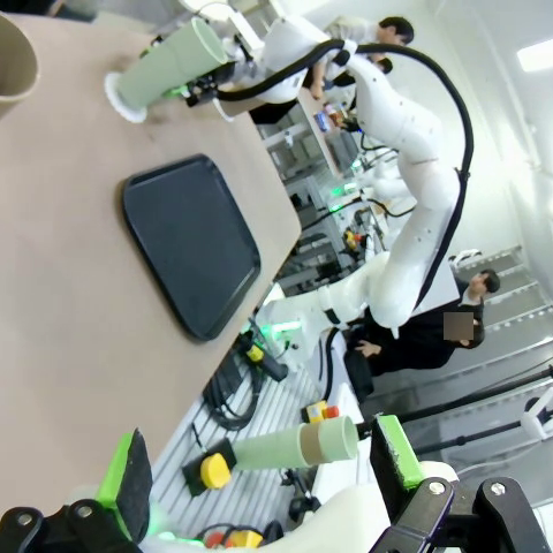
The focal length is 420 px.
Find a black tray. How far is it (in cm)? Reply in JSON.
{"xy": [184, 219], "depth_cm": 66.8}
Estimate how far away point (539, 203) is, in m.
3.819
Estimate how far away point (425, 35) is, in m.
4.030
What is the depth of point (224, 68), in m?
0.650
